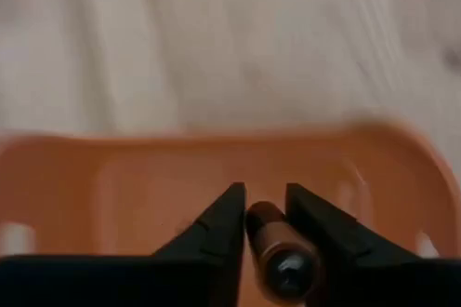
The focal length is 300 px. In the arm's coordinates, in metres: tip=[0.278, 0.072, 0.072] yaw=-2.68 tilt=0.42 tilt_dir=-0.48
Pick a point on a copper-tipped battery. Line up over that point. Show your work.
Copper-tipped battery: pixel (285, 254)
Spot straight below the gripper: (268, 192)
Offset right in the image ≈ 0.011 m
Offset up in the image ≈ -0.008 m
Image right, in the arm's axes = (cos(yaw), sin(yaw)) = (cos(-2.68), sin(-2.68)) = (-0.895, -0.445)
Image up, in the arm's axes = (-sin(yaw), cos(yaw)) = (0.445, -0.895)
Move = offset right * image right + offset up * image up = 0.011 * (-0.895, -0.445) + (-0.008) * (0.445, -0.895) = (-0.013, 0.002) m
Target = tip + move = (0.278, 0.072) + (-0.013, 0.002) = (0.265, 0.074) m
Distance to move = sqrt((-0.013)^2 + 0.002^2) = 0.013 m
Already lined up (within 0.02 m)? 0.013 < 0.02, so yes
